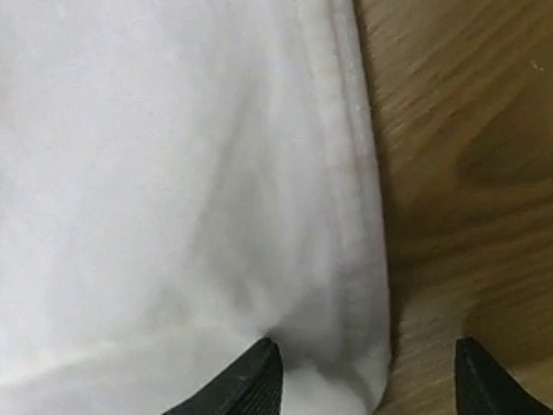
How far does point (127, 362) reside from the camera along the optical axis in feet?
0.572

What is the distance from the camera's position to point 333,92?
13.1 centimetres

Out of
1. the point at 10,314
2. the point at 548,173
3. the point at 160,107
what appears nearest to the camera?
the point at 548,173

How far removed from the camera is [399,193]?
0.135 metres

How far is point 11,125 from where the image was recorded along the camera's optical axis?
158mm

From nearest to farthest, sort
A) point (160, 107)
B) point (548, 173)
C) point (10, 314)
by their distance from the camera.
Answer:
1. point (548, 173)
2. point (160, 107)
3. point (10, 314)

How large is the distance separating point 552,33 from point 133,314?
108 millimetres

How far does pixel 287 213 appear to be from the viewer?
0.475 ft

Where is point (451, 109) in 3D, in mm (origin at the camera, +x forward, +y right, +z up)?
(125, 31, 17)

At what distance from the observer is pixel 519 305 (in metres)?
0.136

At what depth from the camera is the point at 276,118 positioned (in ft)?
0.450

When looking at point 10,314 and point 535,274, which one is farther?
point 10,314

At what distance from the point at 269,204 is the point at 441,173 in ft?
0.115

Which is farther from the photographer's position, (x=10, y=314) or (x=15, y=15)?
(x=10, y=314)

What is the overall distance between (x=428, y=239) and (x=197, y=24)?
58 millimetres

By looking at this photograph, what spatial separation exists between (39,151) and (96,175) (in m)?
0.013

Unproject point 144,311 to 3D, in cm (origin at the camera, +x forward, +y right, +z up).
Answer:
(16.8, -2.9, -2.4)

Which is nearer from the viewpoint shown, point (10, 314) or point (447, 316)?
point (447, 316)

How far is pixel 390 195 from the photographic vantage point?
0.445 ft

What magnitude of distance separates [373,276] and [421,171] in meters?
0.025

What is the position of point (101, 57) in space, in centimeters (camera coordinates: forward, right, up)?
(14.4, -3.2, 2.8)

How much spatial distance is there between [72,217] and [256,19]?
0.204 feet

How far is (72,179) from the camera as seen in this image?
0.159 meters
